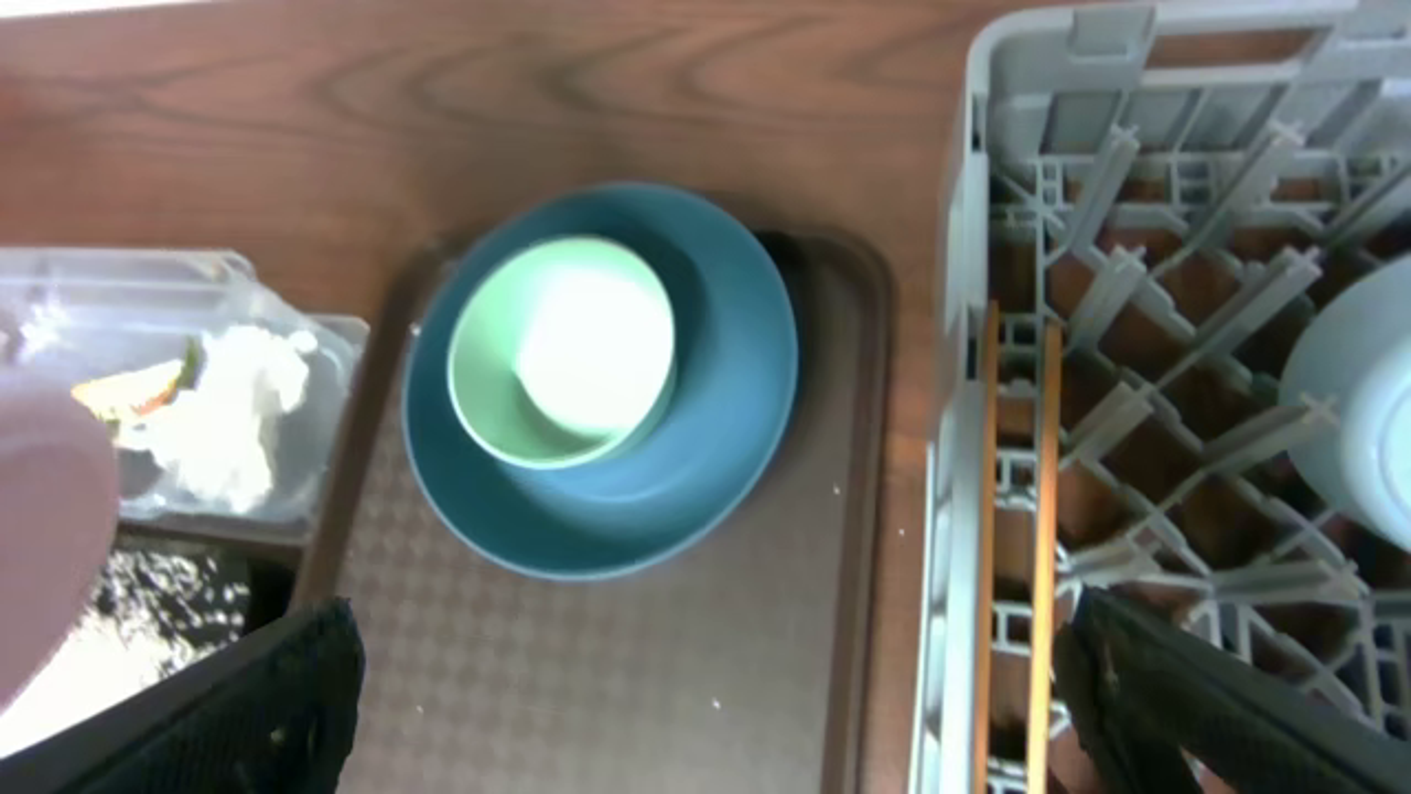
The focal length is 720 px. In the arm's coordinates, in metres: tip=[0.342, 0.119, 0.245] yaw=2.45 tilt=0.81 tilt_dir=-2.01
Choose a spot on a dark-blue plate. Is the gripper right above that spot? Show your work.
Dark-blue plate: at (585, 521)
Where the gripper would land: (837, 658)
Error right in the image ~ -0.122 m
Error up in the image ~ 0.065 m
Image right, in the arm's axes = (cos(yaw), sin(yaw)) = (cos(2.45), sin(2.45)) = (-0.770, 0.638)
Image up, in the arm's axes = (-sin(yaw), cos(yaw)) = (-0.638, -0.770)
Move = error right * image right + error up * image up = -0.122 * (-0.770, 0.638) + 0.065 * (-0.638, -0.770) = (0.052, -0.128) m
Goal = tip + move = (0.342, 0.119) + (0.052, -0.128) = (0.394, -0.009) m
Length of the move = sqrt(0.052**2 + (-0.128)**2) = 0.138 m
Lined up (within 0.02 m)? 0.138 >= 0.02, so no
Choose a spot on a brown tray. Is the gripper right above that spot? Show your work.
Brown tray: at (669, 680)
Where the gripper would land: (837, 658)
Error right in the image ~ -0.080 m
Error up in the image ~ -0.010 m
Image right, in the arm's axes = (cos(yaw), sin(yaw)) = (cos(2.45), sin(2.45)) = (-0.770, 0.638)
Image up, in the arm's axes = (-sin(yaw), cos(yaw)) = (-0.638, -0.770)
Move = error right * image right + error up * image up = -0.080 * (-0.770, 0.638) + (-0.010) * (-0.638, -0.770) = (0.068, -0.043) m
Goal = tip + move = (0.342, 0.119) + (0.068, -0.043) = (0.410, 0.076) m
Length of the move = sqrt(0.068**2 + (-0.043)**2) = 0.080 m
Lined up (within 0.02 m)? 0.080 >= 0.02, so no
